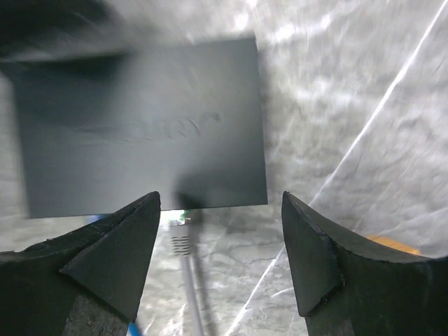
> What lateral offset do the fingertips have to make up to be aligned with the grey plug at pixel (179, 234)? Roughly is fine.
Left 3 centimeters
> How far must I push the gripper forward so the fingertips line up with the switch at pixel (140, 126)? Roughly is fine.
About 4 centimeters
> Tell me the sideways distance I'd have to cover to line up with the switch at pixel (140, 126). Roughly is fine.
Left 5 centimeters
